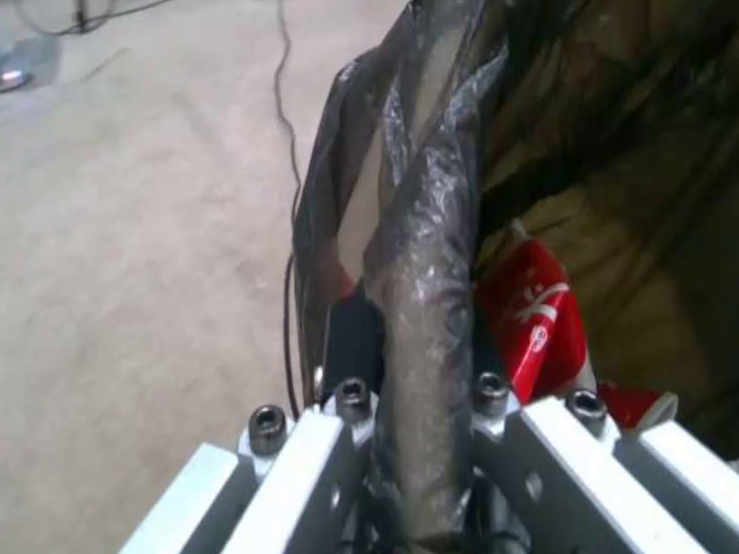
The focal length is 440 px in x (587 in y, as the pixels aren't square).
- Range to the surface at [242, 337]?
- 69.2 centimetres or so.
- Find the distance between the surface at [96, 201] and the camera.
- Its depth is about 93.1 centimetres.
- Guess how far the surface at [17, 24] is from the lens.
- That's 161.2 centimetres.
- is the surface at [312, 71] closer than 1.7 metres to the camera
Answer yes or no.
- yes
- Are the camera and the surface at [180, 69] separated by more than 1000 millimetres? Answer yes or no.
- yes
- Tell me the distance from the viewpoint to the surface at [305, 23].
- 158.0 centimetres.
